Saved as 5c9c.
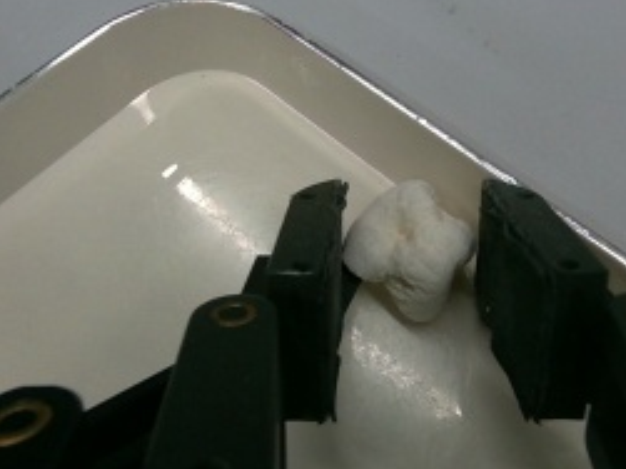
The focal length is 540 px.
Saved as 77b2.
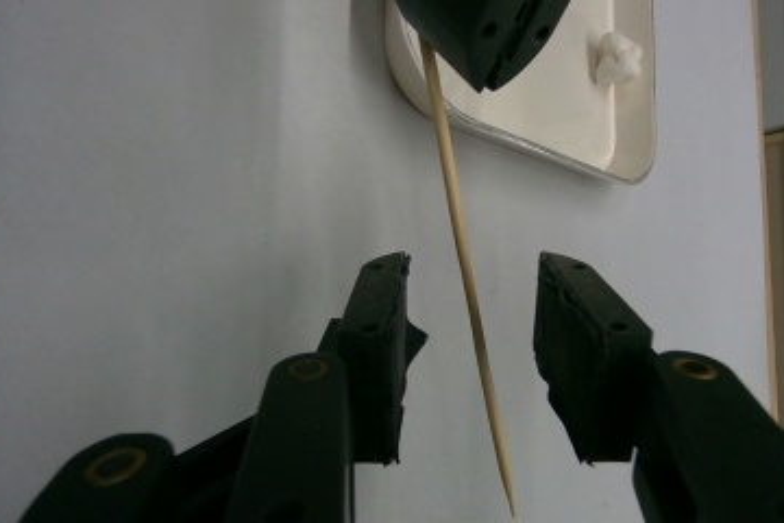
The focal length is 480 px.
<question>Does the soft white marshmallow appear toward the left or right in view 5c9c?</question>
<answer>right</answer>
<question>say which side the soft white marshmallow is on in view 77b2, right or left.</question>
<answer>right</answer>
